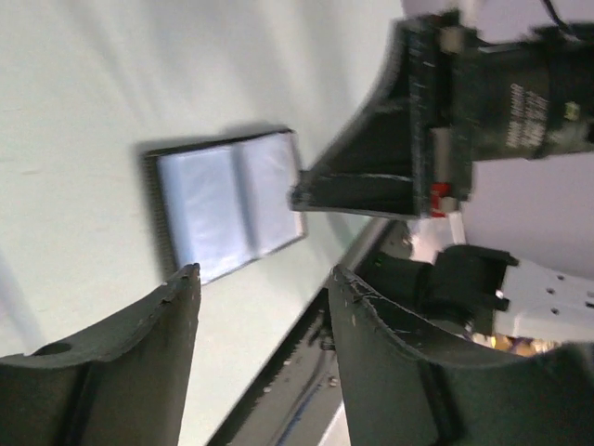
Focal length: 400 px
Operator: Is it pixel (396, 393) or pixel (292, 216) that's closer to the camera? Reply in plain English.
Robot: Measured from the camera, the closer of pixel (396, 393) and pixel (292, 216) is pixel (396, 393).
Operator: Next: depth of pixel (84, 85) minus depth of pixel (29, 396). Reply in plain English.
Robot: Pixel (84, 85) is more remote from the camera than pixel (29, 396) by 18.0 cm.
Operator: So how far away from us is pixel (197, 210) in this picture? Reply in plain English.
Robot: Seen from the camera, pixel (197, 210) lies at a depth of 28.3 cm.
